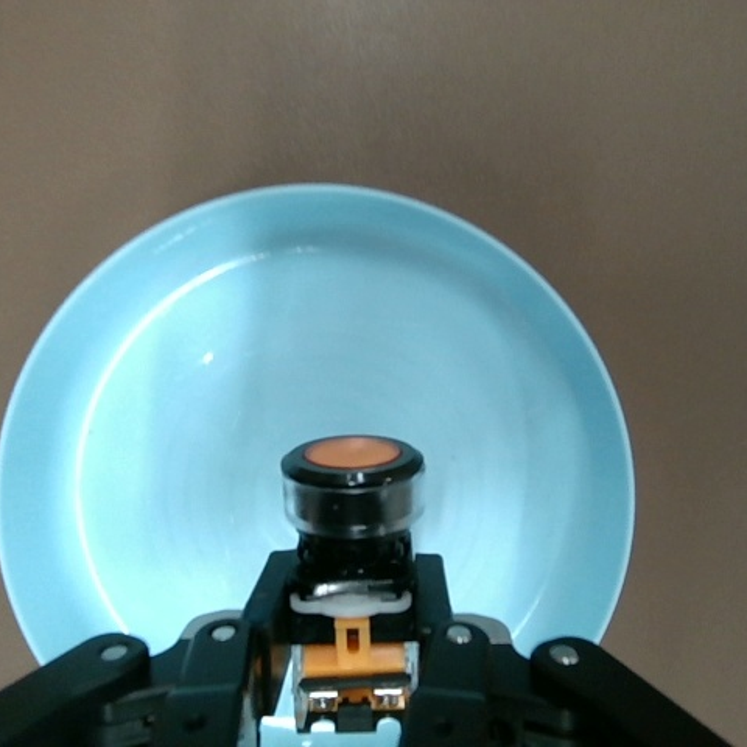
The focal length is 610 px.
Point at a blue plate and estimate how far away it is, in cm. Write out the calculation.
Position in the image: (279, 318)
Edge pixels: (3, 426), (621, 414)
Apparent size = √((621 − 3)² + (426 − 414)²) = 618 px
Real size ≈ 17.7 cm
Depth = focal length × real size / apparent size = 610 × 17.7 / 618 = 17.5 cm
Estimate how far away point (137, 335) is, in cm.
18.0
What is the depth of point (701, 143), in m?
0.193
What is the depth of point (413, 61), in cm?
18.7
